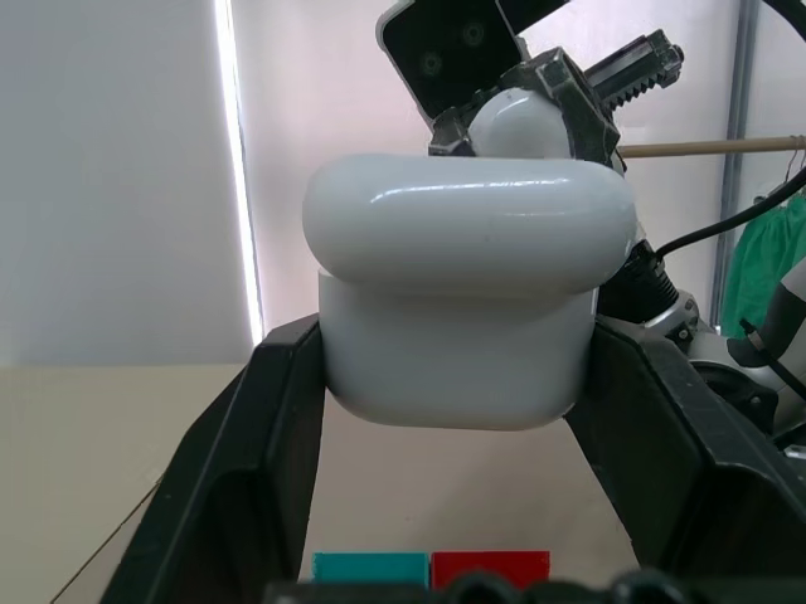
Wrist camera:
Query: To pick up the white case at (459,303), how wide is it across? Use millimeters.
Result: approximately 48 millimeters
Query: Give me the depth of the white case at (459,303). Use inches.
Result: approximately 3.3 inches
